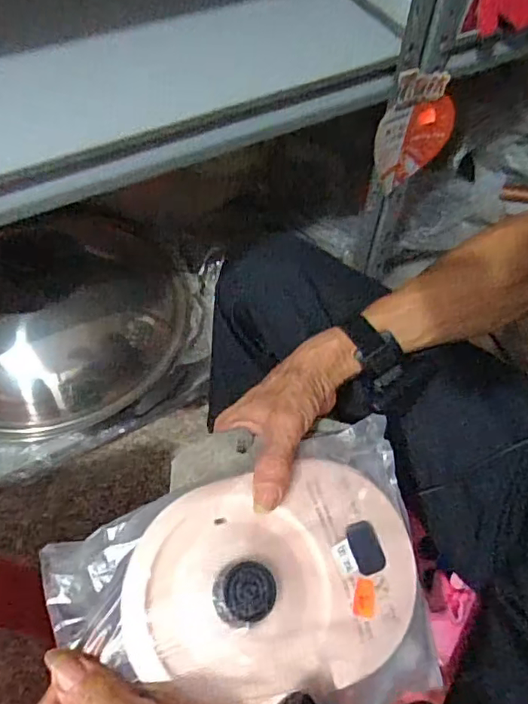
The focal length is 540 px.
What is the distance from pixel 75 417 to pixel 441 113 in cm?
63.3

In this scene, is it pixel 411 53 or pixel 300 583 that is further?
pixel 411 53

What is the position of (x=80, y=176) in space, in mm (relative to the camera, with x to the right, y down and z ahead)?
(-172, -165, 518)

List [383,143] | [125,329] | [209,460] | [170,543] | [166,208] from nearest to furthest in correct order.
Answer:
[170,543]
[209,460]
[383,143]
[125,329]
[166,208]

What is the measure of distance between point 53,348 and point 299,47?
55.5 centimetres

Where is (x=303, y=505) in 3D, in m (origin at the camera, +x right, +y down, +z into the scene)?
(0.029, 0.111, 0.391)

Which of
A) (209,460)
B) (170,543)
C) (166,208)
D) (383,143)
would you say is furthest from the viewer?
(166,208)

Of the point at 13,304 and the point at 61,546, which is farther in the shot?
the point at 13,304

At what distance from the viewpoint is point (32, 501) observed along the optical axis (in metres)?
0.862

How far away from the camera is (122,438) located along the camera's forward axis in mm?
925

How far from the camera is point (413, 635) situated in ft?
1.255

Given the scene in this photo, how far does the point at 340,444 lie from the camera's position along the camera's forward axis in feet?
1.361

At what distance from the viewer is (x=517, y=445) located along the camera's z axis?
49.5cm

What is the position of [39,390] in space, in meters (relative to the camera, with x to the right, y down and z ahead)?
(-0.307, 0.053, 0.757)

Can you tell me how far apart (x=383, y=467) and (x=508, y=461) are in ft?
0.511

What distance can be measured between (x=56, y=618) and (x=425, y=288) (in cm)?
35.2

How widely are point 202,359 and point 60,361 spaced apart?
206mm

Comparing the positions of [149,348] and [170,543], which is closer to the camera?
[170,543]

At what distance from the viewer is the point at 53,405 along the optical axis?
0.752 metres

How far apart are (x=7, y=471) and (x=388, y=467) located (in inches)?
25.28

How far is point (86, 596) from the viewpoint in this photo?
1.107 ft

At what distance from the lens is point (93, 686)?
0.993ft

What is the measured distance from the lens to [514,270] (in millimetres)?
429
